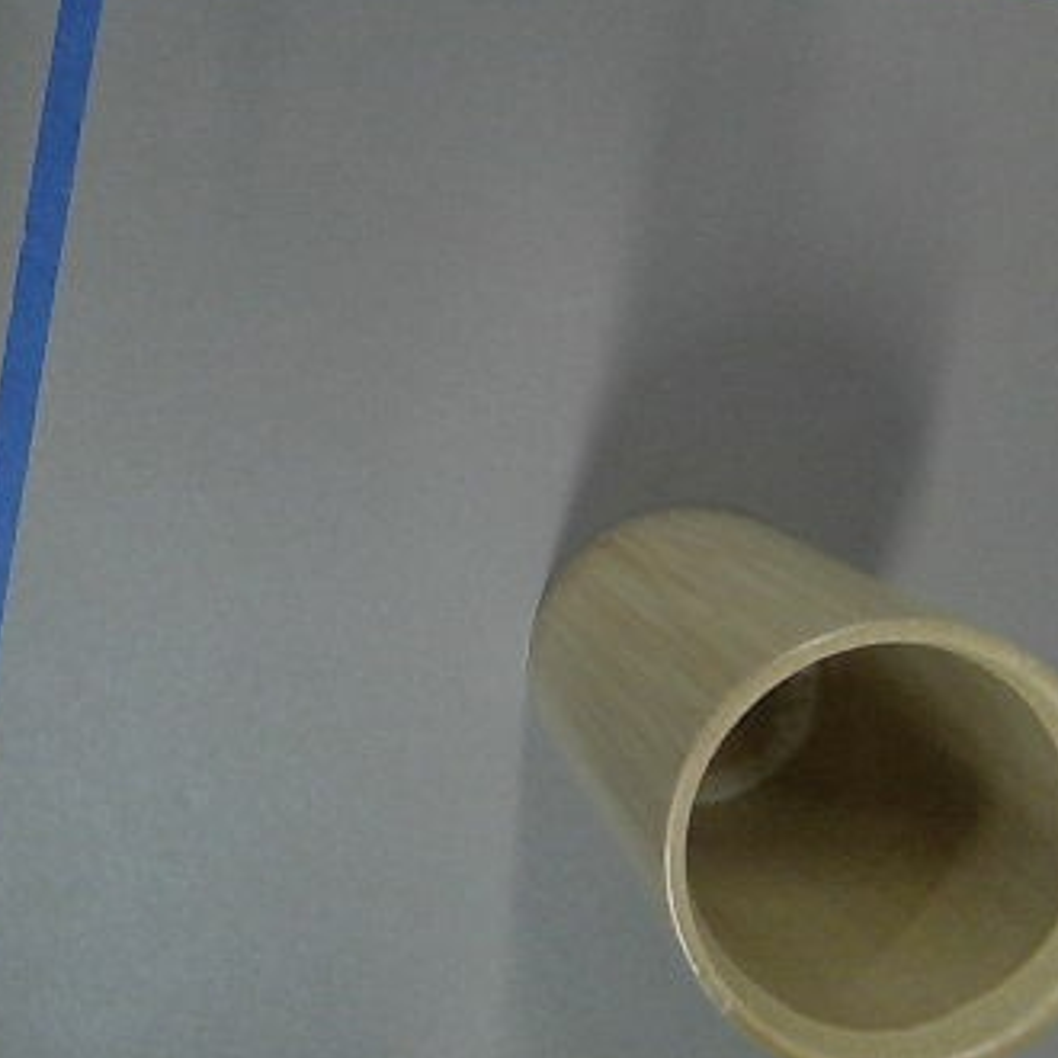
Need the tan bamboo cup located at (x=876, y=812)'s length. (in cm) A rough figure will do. 14 cm
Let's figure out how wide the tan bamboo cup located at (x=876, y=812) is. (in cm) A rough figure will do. 7 cm
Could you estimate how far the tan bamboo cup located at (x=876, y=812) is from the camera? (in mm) 333 mm
